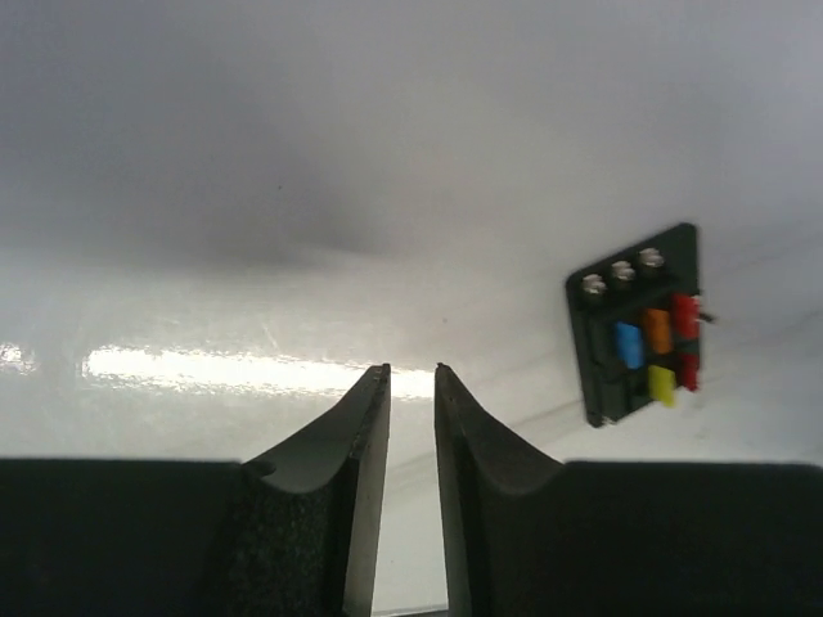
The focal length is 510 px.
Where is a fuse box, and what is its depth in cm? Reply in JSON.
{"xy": [633, 301], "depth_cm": 20.9}
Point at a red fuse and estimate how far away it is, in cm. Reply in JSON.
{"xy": [684, 305], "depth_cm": 20.9}
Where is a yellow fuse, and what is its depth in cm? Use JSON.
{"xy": [661, 378], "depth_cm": 22.0}
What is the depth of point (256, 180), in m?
0.162
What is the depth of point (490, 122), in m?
0.181
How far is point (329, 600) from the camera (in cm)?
7.5
